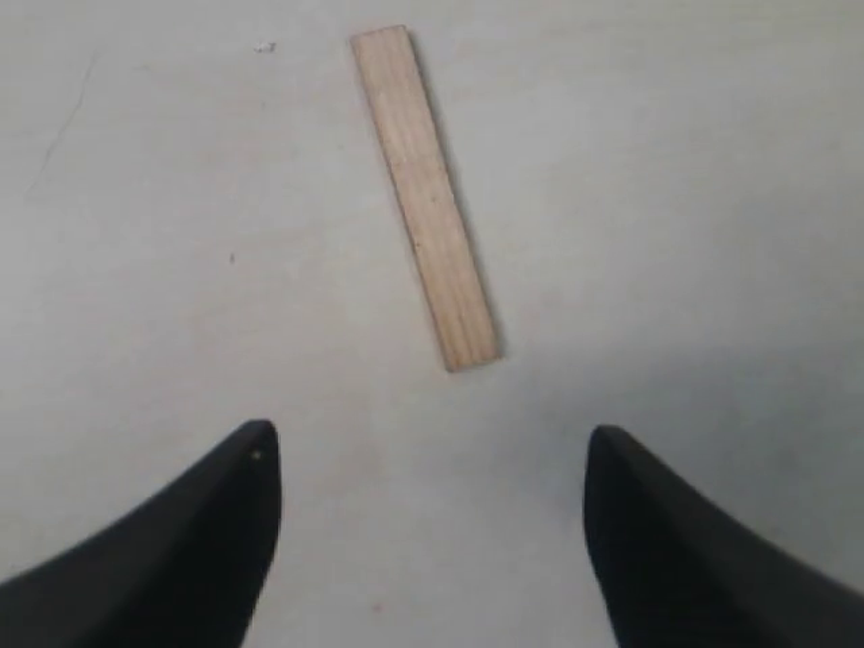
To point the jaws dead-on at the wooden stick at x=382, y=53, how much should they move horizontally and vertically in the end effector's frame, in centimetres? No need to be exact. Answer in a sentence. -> Move 2 centimeters left and 7 centimeters up.
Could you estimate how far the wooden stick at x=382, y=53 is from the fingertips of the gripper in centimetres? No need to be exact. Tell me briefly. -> 15 centimeters.
